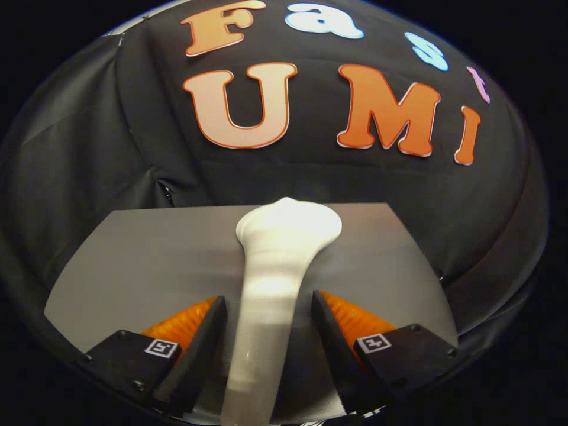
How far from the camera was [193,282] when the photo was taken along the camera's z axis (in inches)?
6.52

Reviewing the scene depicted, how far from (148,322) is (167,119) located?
0.75 meters

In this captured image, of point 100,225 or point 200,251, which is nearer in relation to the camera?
point 200,251

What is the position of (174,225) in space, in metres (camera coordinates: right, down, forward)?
(-0.155, 0.020, 0.244)

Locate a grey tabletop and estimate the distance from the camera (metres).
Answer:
(145, 260), 0.184 metres

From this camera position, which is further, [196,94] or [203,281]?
[196,94]

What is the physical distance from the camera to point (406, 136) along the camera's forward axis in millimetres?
504

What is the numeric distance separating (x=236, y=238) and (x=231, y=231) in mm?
19

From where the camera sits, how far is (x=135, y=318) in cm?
11.8

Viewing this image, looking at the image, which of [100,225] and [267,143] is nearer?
[100,225]

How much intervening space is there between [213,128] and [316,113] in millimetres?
349

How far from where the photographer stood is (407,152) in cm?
54.1

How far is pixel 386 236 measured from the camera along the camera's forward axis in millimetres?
225

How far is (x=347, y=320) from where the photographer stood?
0.10 metres

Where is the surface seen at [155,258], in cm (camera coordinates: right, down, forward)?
(-15.3, 6.1, 18.9)

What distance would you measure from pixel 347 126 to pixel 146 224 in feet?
1.95

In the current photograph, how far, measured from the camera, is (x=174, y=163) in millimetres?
681

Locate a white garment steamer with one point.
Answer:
(290,228)

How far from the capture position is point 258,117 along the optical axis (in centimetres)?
54.3
